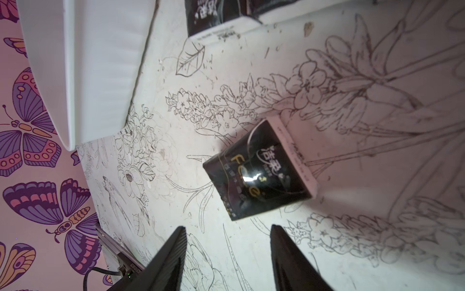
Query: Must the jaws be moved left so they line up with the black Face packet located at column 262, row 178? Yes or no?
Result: No.
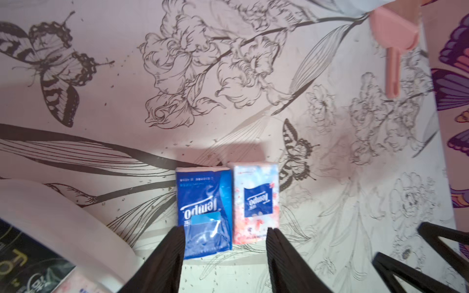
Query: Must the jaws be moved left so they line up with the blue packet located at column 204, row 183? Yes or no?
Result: Yes.
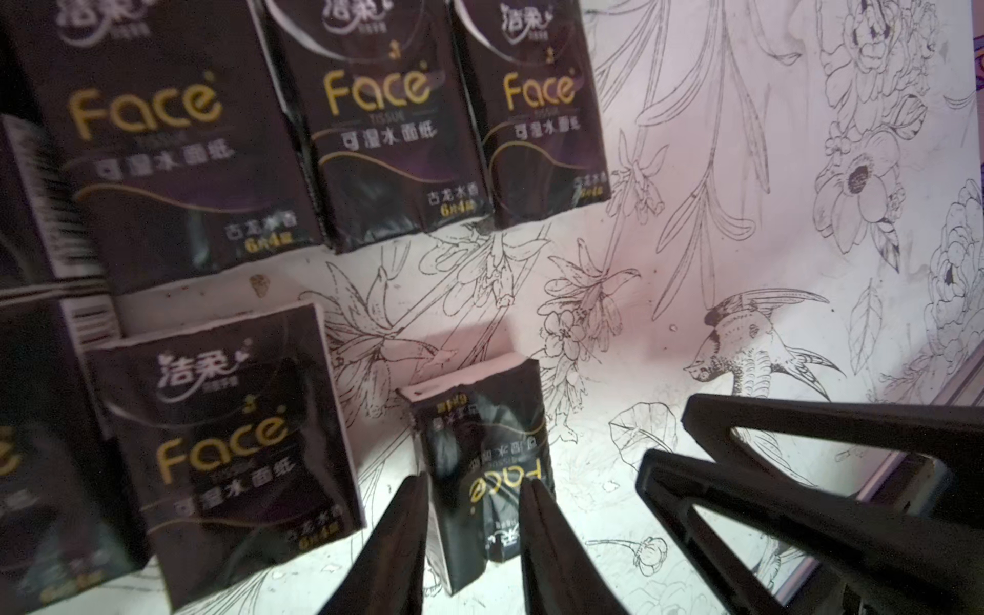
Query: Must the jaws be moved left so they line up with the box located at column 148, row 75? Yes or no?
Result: Yes.
